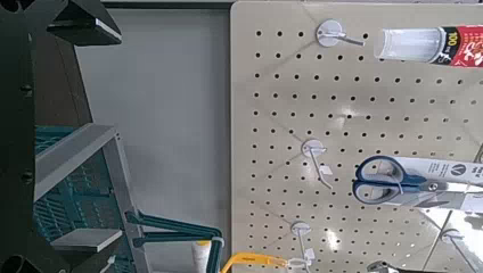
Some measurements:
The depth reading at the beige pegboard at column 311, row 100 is 14.7 inches.
